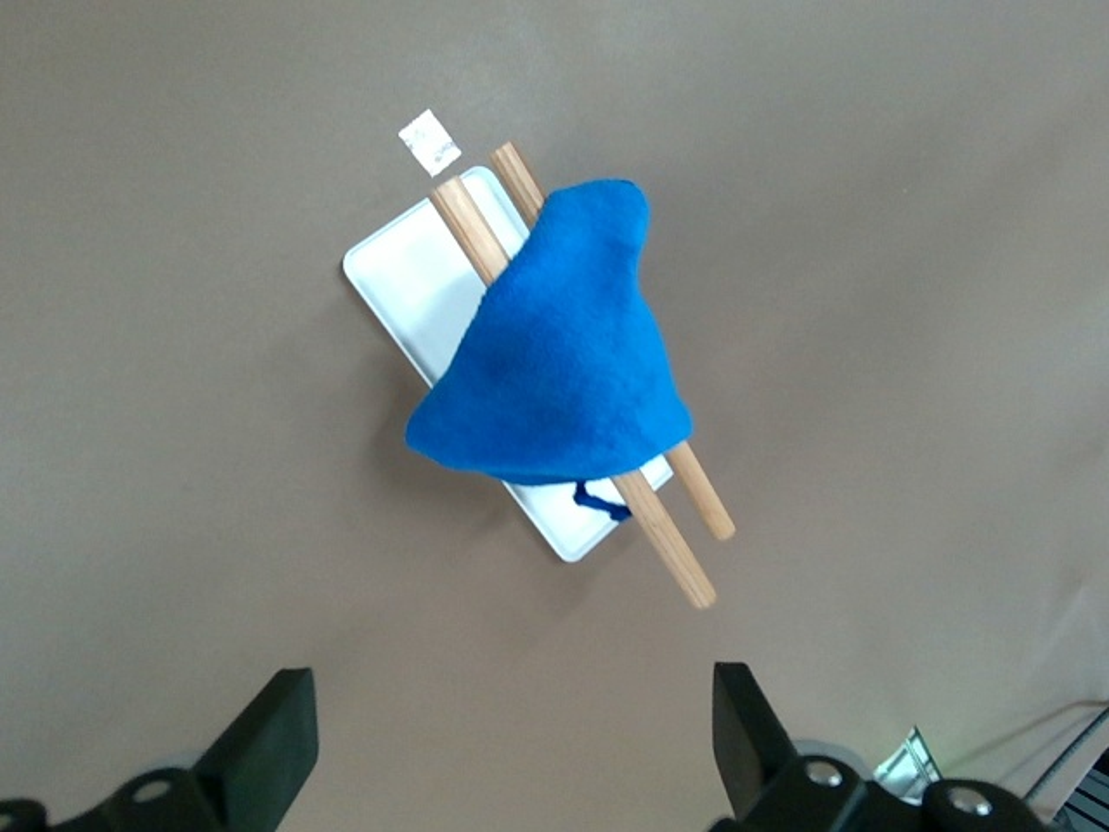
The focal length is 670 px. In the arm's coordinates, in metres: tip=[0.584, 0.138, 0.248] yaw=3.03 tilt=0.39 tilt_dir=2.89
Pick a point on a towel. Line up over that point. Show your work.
Towel: at (557, 390)
Going straight down, the gripper lands at: (379, 476)
Offset right in the image ≈ 0.059 m
Offset up in the image ≈ 0.058 m
Image right, in the arm's axes = (cos(yaw), sin(yaw)) = (cos(3.03), sin(3.03)) = (-0.994, 0.111)
Image up, in the arm's axes = (-sin(yaw), cos(yaw)) = (-0.111, -0.994)
Move = offset right * image right + offset up * image up = 0.059 * (-0.994, 0.111) + 0.058 * (-0.111, -0.994) = (-0.065, -0.051) m
New position = tip + move = (0.584, 0.138) + (-0.065, -0.051) = (0.519, 0.087) m
Distance to move = sqrt((-0.065)^2 + (-0.051)^2) = 0.083 m
Lined up before the move (within 0.02 m)? 0.083 >= 0.02, so no
